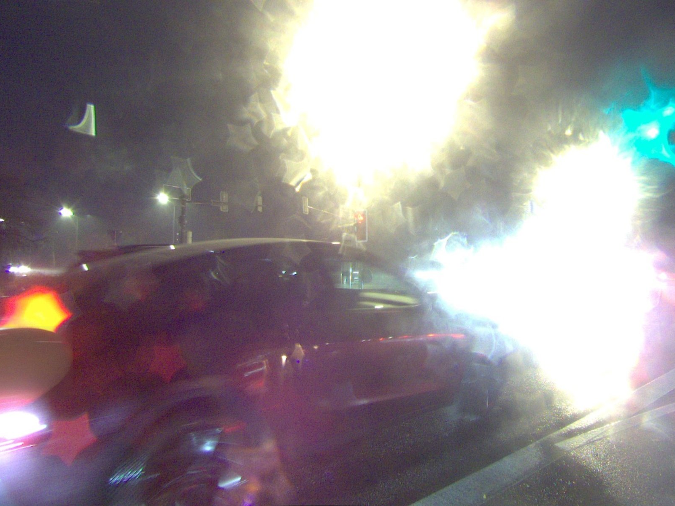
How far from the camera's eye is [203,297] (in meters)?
3.77

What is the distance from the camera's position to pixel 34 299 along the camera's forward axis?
191 centimetres

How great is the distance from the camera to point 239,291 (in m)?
3.60

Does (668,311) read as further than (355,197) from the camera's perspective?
No

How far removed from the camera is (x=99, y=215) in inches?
2979

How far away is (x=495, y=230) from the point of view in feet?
147

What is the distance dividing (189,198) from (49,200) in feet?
50.6

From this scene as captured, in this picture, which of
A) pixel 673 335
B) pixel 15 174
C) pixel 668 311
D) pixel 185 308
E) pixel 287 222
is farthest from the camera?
pixel 287 222

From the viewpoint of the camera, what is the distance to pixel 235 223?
61208 mm

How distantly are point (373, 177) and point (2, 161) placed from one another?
38177 millimetres

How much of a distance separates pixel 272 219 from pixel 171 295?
53889mm

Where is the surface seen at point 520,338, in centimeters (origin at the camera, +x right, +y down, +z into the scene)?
(334, 151, 770)

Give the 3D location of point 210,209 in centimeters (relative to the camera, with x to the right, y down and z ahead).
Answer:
(-1859, -614, 6025)

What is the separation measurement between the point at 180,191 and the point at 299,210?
10081 mm

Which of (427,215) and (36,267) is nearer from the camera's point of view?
(36,267)

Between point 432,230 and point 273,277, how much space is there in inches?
1881

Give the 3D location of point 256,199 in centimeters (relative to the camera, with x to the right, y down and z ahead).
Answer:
(-622, -392, 3154)

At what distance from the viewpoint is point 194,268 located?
236 cm

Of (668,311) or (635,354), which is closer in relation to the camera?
(635,354)

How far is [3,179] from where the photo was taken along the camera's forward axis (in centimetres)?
3182

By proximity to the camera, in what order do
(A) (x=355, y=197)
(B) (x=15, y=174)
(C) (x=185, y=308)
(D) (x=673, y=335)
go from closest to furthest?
(C) (x=185, y=308), (D) (x=673, y=335), (A) (x=355, y=197), (B) (x=15, y=174)

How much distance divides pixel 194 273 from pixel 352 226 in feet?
49.6

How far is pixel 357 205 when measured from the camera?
17339 millimetres
